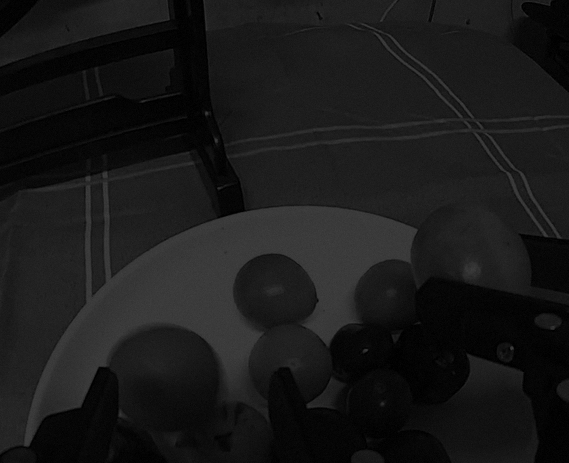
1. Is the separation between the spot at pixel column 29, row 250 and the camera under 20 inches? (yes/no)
yes
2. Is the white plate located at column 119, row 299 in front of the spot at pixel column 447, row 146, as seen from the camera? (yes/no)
yes
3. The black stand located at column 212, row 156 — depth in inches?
11.0 inches from the camera.
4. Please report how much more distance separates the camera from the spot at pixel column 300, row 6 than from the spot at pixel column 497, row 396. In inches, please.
It's 28.0 inches farther away.
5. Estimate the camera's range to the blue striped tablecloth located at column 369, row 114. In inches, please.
It's 13.7 inches away.
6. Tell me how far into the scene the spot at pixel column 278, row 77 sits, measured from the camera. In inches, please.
It's roughly 14.9 inches from the lens.
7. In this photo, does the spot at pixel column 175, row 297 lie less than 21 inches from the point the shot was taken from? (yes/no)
yes
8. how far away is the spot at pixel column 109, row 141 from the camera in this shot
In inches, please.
I'd estimate 11.2 inches.
